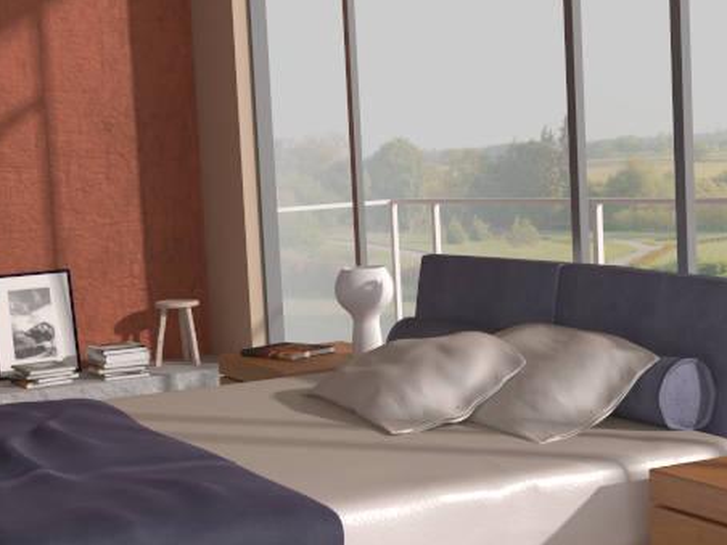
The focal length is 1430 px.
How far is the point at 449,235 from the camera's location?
24.3 m

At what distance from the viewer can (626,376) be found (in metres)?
3.85

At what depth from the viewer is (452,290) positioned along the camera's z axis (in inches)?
198

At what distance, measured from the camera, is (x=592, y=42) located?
23.6 m

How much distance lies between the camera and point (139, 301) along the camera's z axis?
25.5 ft

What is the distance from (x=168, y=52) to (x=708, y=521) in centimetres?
521

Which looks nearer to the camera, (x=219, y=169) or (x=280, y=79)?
(x=219, y=169)

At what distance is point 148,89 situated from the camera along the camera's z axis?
7.75 meters

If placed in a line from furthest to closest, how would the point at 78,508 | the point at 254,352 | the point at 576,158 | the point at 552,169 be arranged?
1. the point at 552,169
2. the point at 254,352
3. the point at 576,158
4. the point at 78,508

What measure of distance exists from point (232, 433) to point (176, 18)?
4.27 metres

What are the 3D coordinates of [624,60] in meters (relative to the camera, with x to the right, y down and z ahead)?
(4.13, -3.38, 23.53)

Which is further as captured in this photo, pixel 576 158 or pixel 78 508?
pixel 576 158

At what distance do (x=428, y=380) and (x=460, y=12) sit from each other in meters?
20.5

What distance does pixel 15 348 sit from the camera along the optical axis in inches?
290

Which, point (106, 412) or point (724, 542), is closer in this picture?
point (724, 542)

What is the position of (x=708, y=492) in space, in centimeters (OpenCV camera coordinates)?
(75, 48, 322)

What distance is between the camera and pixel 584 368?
12.8 ft

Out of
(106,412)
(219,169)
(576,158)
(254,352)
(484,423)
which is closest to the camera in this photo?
(484,423)

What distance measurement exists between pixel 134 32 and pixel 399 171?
1681 centimetres

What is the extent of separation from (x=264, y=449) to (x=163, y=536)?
874 mm

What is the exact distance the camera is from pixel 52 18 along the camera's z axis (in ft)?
24.5

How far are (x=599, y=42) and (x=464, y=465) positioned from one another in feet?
68.3

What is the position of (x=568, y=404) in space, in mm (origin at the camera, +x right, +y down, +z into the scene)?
(534, 348, 3838)
